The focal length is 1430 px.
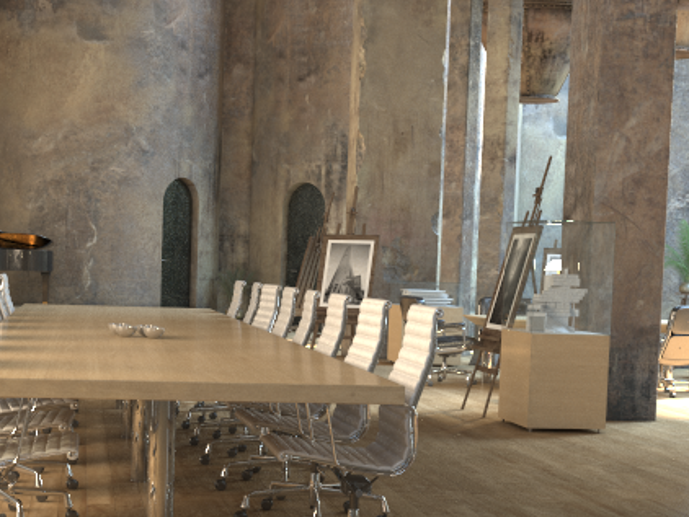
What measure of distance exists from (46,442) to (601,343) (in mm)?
6061

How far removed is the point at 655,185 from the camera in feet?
38.1

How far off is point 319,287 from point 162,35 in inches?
368

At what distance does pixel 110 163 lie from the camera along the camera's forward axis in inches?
950

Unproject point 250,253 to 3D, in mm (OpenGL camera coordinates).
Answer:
(-1733, 75, -26396)

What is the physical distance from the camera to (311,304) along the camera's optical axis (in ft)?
26.7

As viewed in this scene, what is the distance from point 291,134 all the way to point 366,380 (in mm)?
20636

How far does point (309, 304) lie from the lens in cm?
820

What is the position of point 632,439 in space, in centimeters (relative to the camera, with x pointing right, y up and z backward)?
(204, -130, -1027)

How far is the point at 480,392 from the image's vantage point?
13.8 m

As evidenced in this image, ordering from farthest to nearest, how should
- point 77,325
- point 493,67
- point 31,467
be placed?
point 493,67
point 77,325
point 31,467

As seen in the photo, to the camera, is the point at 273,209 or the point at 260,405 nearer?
the point at 260,405

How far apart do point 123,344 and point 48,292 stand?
1662 cm

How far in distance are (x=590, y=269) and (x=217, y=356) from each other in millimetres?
53274

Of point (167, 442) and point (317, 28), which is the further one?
point (317, 28)

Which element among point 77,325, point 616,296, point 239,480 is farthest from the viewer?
point 616,296

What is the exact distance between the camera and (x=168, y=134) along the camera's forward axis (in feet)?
81.1

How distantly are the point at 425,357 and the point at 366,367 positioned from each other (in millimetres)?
956

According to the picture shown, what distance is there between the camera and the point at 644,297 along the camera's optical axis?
11606 mm

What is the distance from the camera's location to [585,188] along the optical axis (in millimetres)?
11714

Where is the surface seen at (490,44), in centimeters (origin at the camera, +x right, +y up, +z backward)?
(176, 257, -1781)

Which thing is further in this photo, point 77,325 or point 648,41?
point 648,41

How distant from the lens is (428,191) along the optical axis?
18.4 meters
